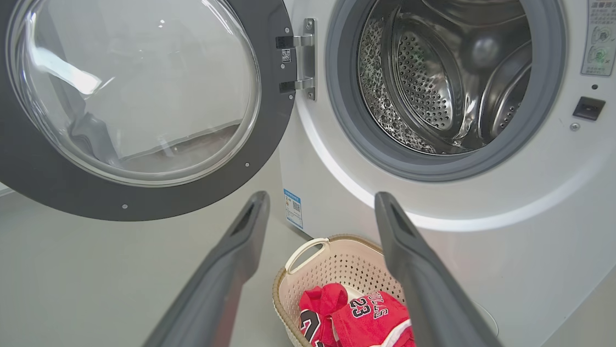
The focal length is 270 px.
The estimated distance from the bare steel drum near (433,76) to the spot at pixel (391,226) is 70.3cm.
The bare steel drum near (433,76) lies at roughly 67.2cm from the camera.
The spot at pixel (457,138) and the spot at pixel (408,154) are 32.0cm apart.
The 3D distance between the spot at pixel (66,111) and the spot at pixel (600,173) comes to 56.2cm.
